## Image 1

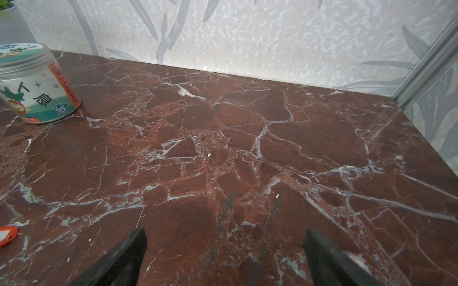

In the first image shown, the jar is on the left.
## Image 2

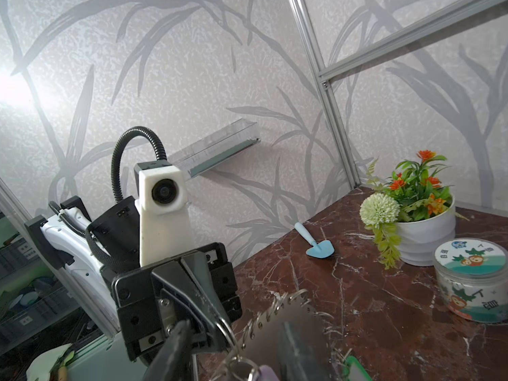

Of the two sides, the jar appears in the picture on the right.
